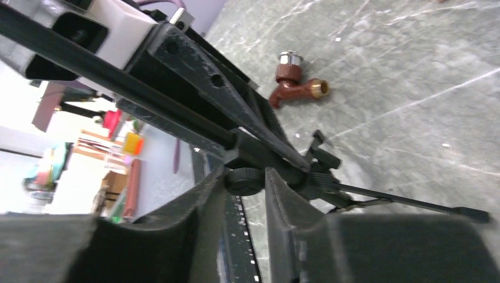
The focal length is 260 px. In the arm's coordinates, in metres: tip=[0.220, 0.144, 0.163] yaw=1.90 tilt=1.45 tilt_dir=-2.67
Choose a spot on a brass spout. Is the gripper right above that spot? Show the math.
Brass spout: at (298, 88)
Spot straight below the gripper: (321, 197)
Error right in the image ≈ -0.054 m
Error up in the image ≈ 0.174 m
Image right, in the arm's axes = (cos(yaw), sin(yaw)) = (cos(1.90), sin(1.90)) = (-0.323, 0.946)
Image up, in the arm's axes = (-sin(yaw), cos(yaw)) = (-0.946, -0.323)
Move = error right × image right + error up × image up = -0.054 × (-0.323, 0.946) + 0.174 × (-0.946, -0.323) = (-0.147, -0.107) m
Goal = tip + move = (0.220, 0.144) + (-0.147, -0.107) = (0.073, 0.037) m
Distance to move = √((-0.147)² + (-0.107)²) = 0.182 m
Lined up (within 0.02 m)? 0.182 ≥ 0.02, so no
